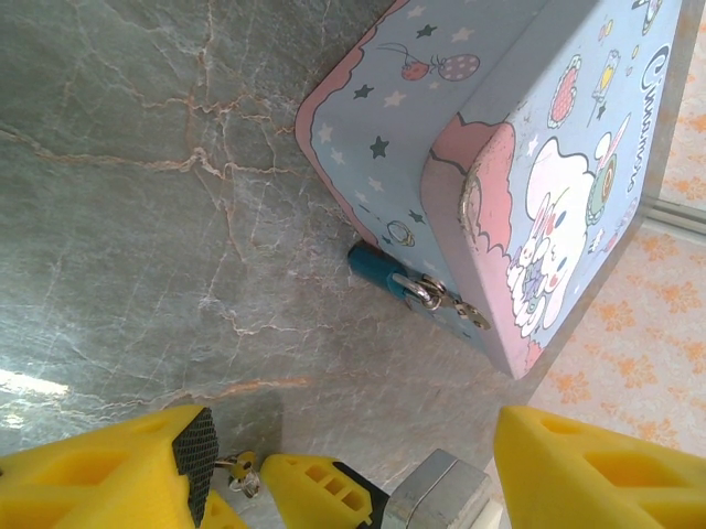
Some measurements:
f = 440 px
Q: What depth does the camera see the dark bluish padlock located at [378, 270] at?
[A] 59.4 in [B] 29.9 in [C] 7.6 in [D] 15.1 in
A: C
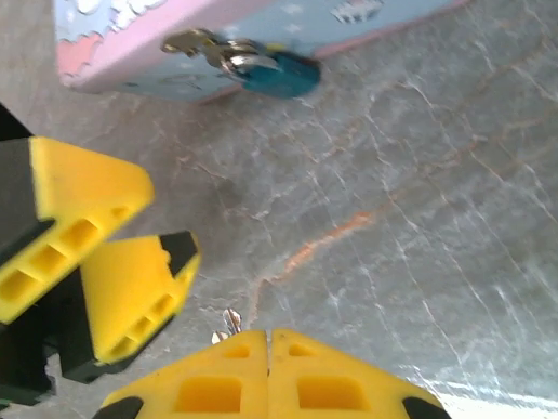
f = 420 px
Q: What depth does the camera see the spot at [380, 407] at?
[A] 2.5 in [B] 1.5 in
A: A
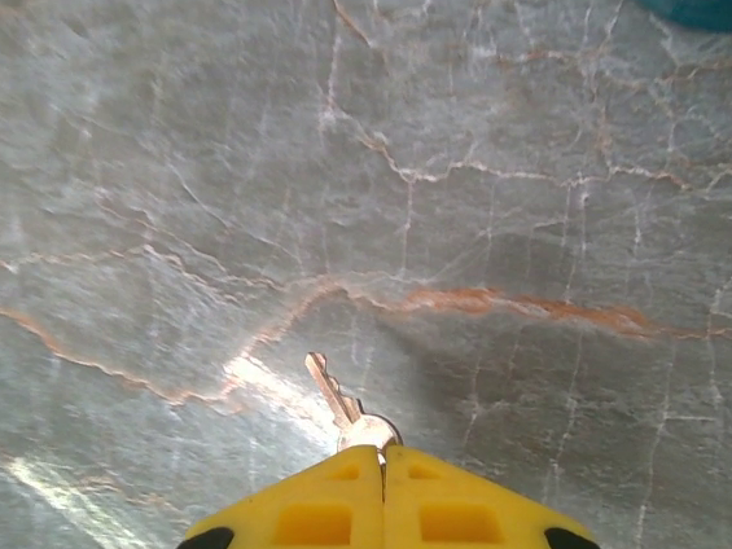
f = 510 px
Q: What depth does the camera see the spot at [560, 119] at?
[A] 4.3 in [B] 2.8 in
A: A
